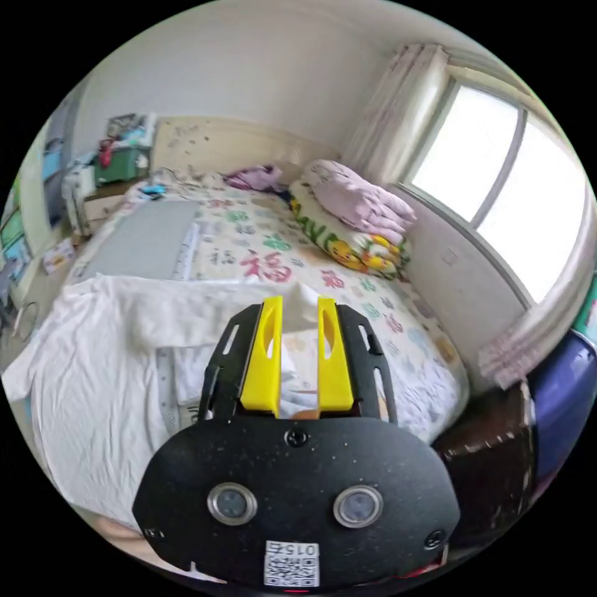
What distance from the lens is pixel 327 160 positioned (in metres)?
1.156

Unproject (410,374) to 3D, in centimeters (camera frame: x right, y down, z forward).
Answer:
(49.0, 31.7, 64.1)

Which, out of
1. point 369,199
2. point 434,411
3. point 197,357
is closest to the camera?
point 197,357

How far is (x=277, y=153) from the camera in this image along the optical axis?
153.9 centimetres

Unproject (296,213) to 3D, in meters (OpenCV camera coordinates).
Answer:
(-0.009, -0.686, 1.273)

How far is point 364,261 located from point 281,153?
1.630 metres

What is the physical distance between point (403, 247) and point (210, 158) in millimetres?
1997

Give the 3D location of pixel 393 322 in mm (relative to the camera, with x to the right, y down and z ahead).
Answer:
(509, 108, 852)

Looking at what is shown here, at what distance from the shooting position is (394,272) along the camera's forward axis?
114.1 cm

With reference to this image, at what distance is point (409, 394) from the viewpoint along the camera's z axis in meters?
0.554

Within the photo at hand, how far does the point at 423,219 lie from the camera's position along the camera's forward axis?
105.7 centimetres

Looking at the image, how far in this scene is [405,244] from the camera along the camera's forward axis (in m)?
1.141

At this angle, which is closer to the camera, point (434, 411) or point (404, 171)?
point (434, 411)

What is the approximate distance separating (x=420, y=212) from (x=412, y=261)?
395mm

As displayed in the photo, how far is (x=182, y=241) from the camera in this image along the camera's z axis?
0.708 metres

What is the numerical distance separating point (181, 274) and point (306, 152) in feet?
6.657

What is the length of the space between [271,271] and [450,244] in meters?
1.204

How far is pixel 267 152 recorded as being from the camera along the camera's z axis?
150.0cm

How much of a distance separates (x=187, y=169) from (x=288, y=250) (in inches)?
55.16

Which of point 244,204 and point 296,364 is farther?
point 244,204

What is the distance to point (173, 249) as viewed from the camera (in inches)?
25.73

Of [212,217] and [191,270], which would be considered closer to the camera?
[191,270]

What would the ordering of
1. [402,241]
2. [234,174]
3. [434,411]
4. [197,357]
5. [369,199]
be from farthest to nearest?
[234,174], [402,241], [369,199], [434,411], [197,357]
